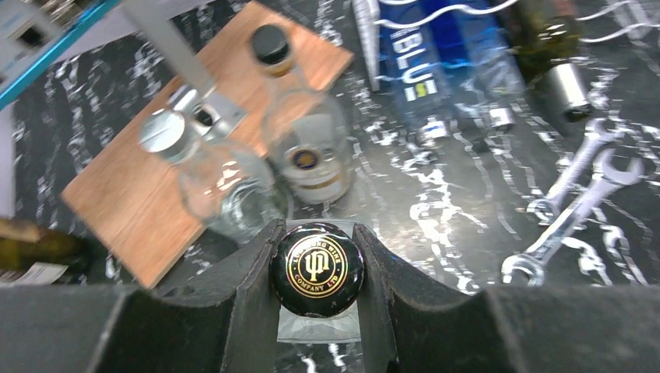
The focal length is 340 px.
What's the range from the camera to point (54, 90) in mm? A rough figure will do. Digits only.

593

Guess how far point (157, 287) is from the lens. Measure in mm. A rough figure will do. Digits only.

447

Figure out whether point (649, 134) or point (192, 32) is nearer the camera.

point (649, 134)

Would you say point (192, 147) or point (38, 189) is farther from the camera?

point (38, 189)

Point (49, 185) — depth in mm? A rough figure will do. Digits only.

526

what's the real distance point (38, 189) to point (649, 134)
Measure in mm. A rough figure will do. Digits only.

874

